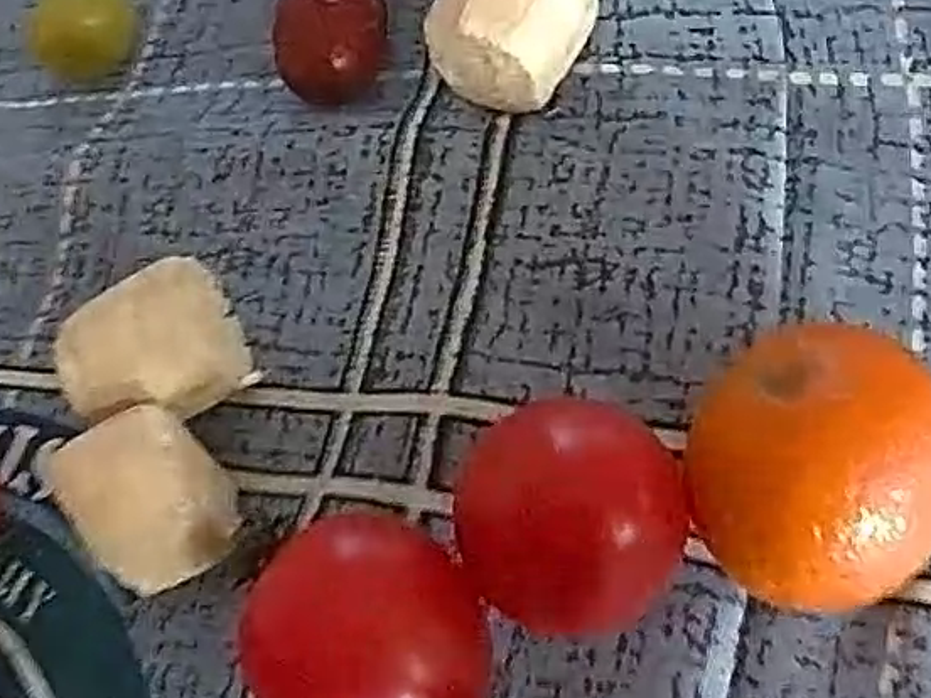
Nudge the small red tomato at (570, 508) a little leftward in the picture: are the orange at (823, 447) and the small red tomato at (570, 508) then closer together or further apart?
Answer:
Further apart.
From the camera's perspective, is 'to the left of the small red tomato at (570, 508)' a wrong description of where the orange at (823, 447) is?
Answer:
Yes.
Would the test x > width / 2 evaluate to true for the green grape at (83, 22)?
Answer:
No.
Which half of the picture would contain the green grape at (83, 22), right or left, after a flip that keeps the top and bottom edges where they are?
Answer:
Right.
